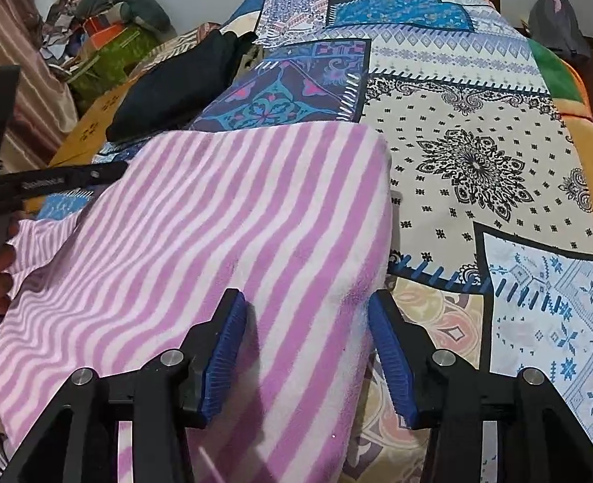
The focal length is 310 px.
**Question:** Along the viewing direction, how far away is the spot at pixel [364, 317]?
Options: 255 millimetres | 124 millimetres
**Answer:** 124 millimetres

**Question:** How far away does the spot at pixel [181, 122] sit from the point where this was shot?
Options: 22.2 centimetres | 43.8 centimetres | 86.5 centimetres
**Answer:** 43.8 centimetres

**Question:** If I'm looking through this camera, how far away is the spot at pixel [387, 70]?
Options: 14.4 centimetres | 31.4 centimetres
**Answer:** 31.4 centimetres

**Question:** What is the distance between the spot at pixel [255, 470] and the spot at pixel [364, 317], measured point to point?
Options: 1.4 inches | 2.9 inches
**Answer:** 2.9 inches

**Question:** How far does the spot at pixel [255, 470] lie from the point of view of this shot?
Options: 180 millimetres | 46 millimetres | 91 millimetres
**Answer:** 91 millimetres

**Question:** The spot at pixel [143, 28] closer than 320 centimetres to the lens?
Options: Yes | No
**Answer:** Yes

